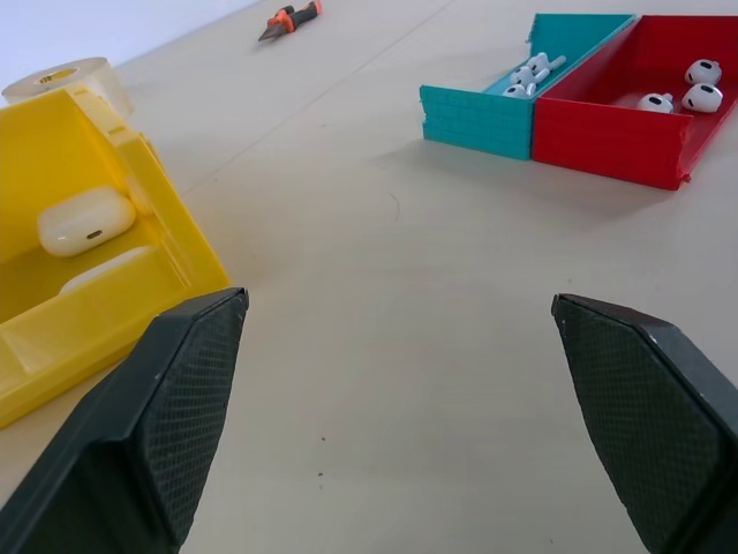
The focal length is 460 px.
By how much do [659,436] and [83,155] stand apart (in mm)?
314

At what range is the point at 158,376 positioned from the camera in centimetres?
6.2

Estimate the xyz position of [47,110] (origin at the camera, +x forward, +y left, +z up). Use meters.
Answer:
(0.257, 0.182, 0.096)

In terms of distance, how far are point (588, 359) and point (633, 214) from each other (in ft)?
0.507

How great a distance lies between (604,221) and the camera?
209mm

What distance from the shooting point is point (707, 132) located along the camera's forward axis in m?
0.242

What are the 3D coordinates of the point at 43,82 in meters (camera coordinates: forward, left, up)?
(0.416, 0.298, 0.181)

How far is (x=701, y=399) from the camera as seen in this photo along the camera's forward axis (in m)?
0.060

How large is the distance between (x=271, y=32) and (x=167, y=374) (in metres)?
0.673

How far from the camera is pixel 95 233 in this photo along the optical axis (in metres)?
0.262

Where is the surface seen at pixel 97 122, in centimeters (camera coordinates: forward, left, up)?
(22.2, 13.3, 7.7)

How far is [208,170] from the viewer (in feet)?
1.156

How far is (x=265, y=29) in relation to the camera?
2.229 feet

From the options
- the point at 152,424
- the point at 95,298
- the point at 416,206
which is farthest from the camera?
the point at 416,206

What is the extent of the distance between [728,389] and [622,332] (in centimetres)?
1.7

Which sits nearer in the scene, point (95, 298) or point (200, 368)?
point (200, 368)

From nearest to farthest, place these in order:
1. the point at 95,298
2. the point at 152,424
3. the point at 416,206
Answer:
the point at 152,424
the point at 95,298
the point at 416,206

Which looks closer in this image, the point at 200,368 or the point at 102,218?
the point at 200,368

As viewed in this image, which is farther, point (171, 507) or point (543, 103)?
point (543, 103)

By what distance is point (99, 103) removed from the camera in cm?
24.8

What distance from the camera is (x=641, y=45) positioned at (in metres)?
0.305
